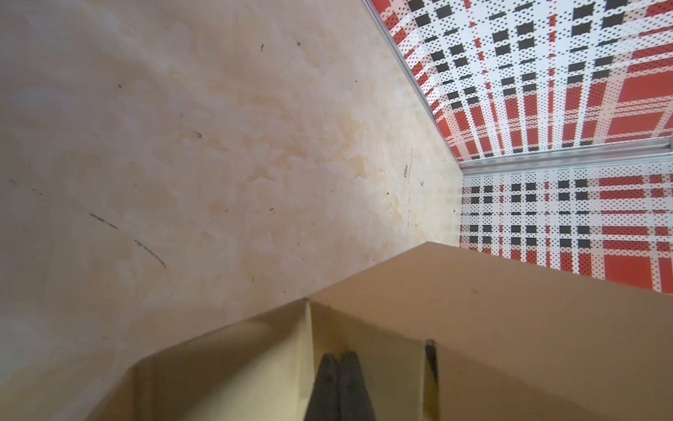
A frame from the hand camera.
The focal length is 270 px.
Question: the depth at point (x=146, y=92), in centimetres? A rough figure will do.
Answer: Close to 16 centimetres.

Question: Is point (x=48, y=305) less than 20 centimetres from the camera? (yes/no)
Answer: yes

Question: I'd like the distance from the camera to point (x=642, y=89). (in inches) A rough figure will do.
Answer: Point (x=642, y=89) sits about 19 inches away.

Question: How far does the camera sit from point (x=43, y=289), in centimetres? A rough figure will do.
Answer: I'd say 13 centimetres.

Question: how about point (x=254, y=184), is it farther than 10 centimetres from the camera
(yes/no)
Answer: yes

